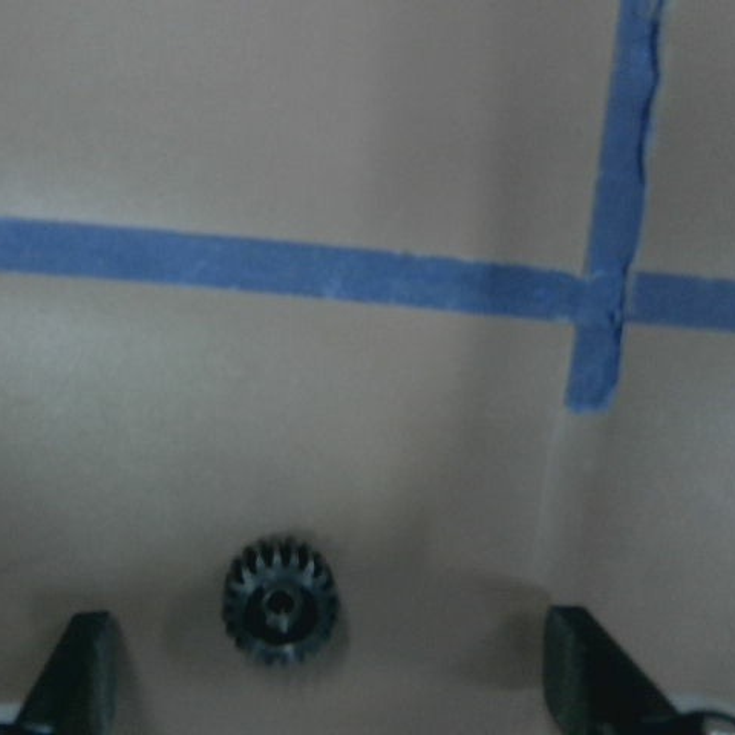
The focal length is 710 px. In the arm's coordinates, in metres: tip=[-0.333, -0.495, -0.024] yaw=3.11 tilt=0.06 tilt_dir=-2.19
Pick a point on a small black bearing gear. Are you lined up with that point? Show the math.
Small black bearing gear: pixel (280, 588)
Where the gripper would land: (324, 624)
Error right in the picture ~ -0.010 m
Error up in the picture ~ 0.018 m
Picture right, in the arm's axes = (cos(yaw), sin(yaw)) = (cos(3.11), sin(3.11)) = (-1.000, 0.032)
Picture up, in the arm's axes = (-sin(yaw), cos(yaw)) = (-0.032, -1.000)
Move = error right * picture right + error up * picture up = -0.010 * (-1.000, 0.032) + 0.018 * (-0.032, -1.000) = (0.009, -0.018) m
Goal = tip + move = (-0.333, -0.495) + (0.009, -0.018) = (-0.324, -0.513) m
Distance to move = sqrt(0.009**2 + (-0.018)**2) = 0.02012 m
Lined up (within 0.02 m)? 0.02012 >= 0.02, so no
